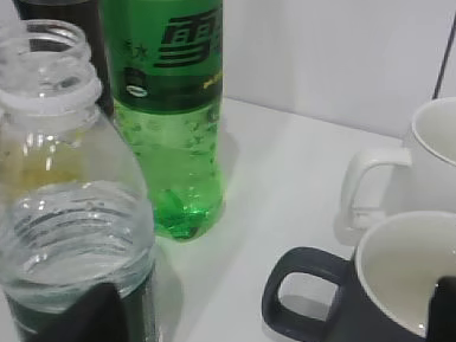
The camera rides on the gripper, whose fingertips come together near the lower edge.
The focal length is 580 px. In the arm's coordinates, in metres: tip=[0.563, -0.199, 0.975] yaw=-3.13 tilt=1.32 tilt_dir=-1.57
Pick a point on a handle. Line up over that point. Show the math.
Handle: at (320, 263)
Where the gripper would land: below the image
Offset right in the image ~ 0.022 m
Offset up in the image ~ 0.106 m
Image right, in the arm's axes = (cos(yaw), sin(yaw)) = (cos(-3.13), sin(-3.13)) = (-1.000, -0.012)
Image up, in the arm's axes = (-sin(yaw), cos(yaw)) = (0.012, -1.000)
Move = offset right * image right + offset up * image up = 0.022 * (-1.000, -0.012) + 0.106 * (0.012, -1.000) = (-0.021, -0.106) m
Target = tip + move = (0.563, -0.199) + (-0.021, -0.106) = (0.542, -0.305) m
Distance to move = sqrt((-0.021)**2 + (-0.106)**2) = 0.108 m
Lined up already (within 0.02 m)? 0.108 >= 0.02, so no
